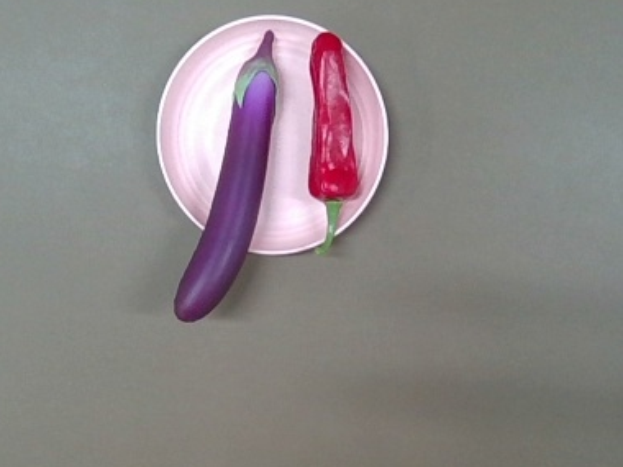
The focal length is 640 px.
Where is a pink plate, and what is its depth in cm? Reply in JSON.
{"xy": [199, 90], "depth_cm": 55.0}
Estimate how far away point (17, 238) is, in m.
0.581
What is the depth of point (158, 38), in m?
0.549
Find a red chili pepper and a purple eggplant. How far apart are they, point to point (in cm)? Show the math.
Red chili pepper: at (333, 159), depth: about 53.1 cm
Purple eggplant: at (217, 261), depth: about 51.7 cm
Offset in the image plane: about 12.8 cm
Depth offset = 53.1 - 51.7 = 1.4 cm
Straight-line distance = sqrt(offset in the image plane^2 + depth offset^2) = sqrt(12.8^2 + 1.4^2) = 12.9 cm
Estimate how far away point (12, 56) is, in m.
0.550
